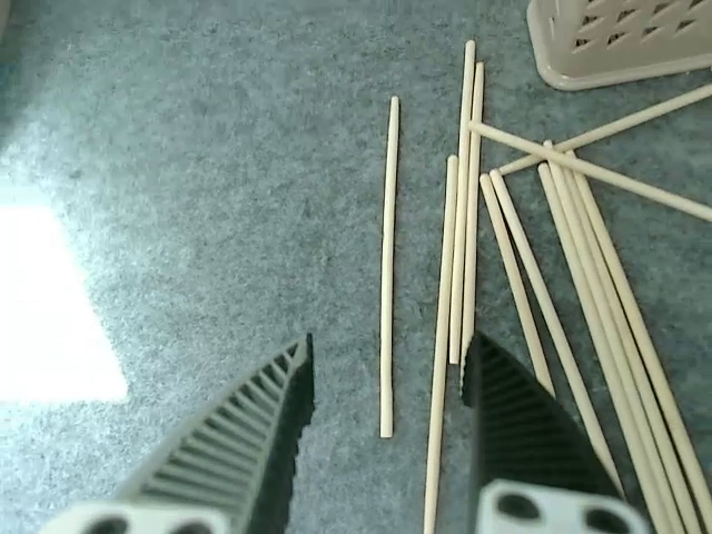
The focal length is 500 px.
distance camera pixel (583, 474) It's about 8.3 cm away.
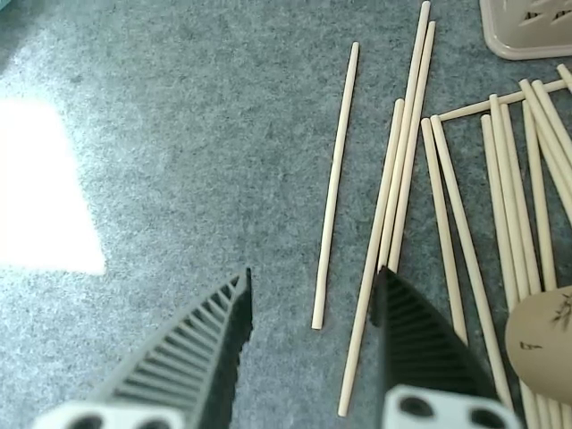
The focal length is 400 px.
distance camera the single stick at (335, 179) It's about 25.6 cm away.
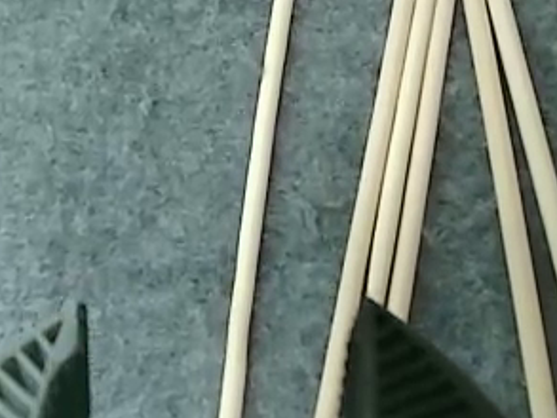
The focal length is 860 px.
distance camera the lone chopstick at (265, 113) It's about 24.2 cm away.
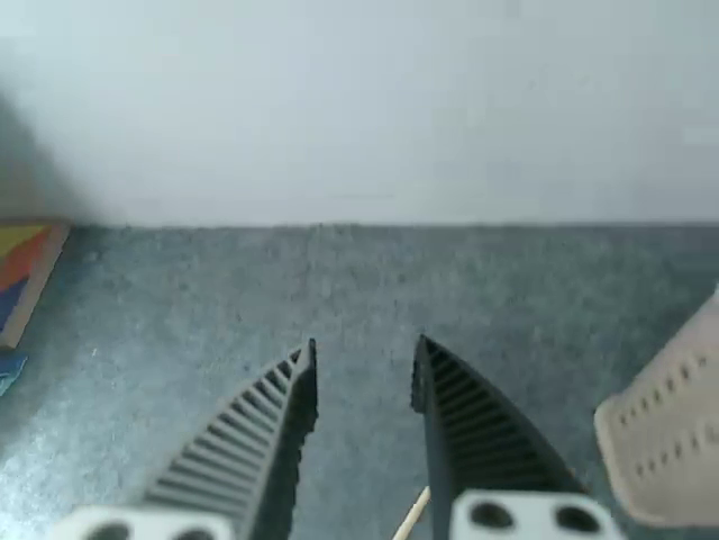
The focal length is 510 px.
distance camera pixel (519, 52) It's about 27.5 cm away.
